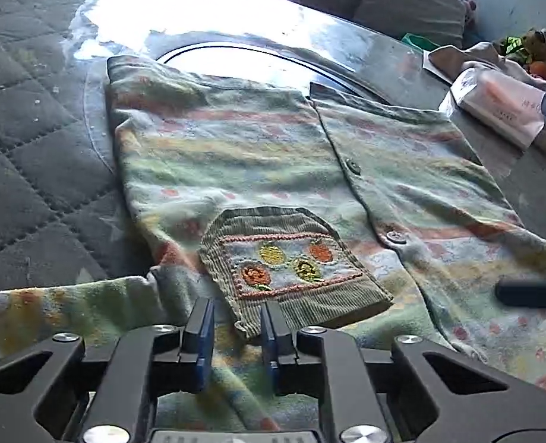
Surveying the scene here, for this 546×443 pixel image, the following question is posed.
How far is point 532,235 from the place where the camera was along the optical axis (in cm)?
32.1

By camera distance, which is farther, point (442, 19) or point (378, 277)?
point (442, 19)

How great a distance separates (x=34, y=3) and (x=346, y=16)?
187.7cm

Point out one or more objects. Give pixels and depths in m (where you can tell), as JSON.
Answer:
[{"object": "tissue pack", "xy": [501, 107], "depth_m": 0.512}, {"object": "round glass turntable", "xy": [233, 57]}, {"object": "corduroy pocket", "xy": [281, 262], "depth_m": 0.212}]

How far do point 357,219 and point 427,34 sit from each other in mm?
1984

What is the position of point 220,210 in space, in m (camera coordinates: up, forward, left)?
(0.005, 0.220, 0.026)

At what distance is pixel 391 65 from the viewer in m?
0.55

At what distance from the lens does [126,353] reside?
89 millimetres

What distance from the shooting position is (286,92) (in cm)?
35.0

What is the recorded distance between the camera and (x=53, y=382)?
7.2 centimetres

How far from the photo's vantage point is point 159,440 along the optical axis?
0.06 metres

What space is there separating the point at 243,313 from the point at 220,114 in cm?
16.0

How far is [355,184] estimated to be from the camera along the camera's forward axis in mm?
293

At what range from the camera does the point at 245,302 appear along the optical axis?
0.612 feet

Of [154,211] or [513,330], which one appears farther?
[513,330]

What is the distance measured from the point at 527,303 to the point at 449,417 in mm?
162

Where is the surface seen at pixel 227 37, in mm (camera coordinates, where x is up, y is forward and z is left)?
(181, 407, 43)

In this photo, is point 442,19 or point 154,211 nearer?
point 154,211
